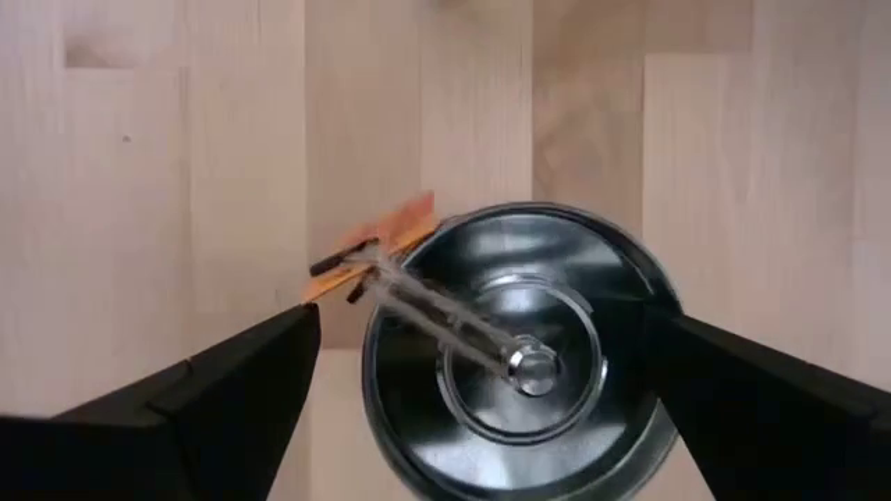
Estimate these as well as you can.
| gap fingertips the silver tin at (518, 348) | 1.2 cm |
